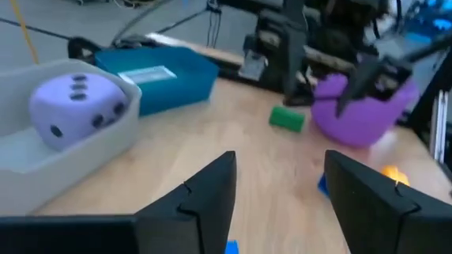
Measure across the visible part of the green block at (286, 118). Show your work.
True span ≈ 6.2 cm
Endpoints: (271, 114), (303, 123)
Span in pixels = √((303 − 271)² + (123 − 114)²) = 33 px
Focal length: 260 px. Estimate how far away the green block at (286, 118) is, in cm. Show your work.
Distance from the camera = focal length × true span / span in pixels = 260 × 6.2 / 33 = 48.8 cm
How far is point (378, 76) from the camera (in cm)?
28.5
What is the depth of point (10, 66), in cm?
198.9
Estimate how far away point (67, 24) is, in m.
2.892
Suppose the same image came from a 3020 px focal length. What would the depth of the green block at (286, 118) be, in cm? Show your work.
Distance from the camera = focal length × true span / span in pixels = 3020 × 6.2 / 33 = 567.4 cm
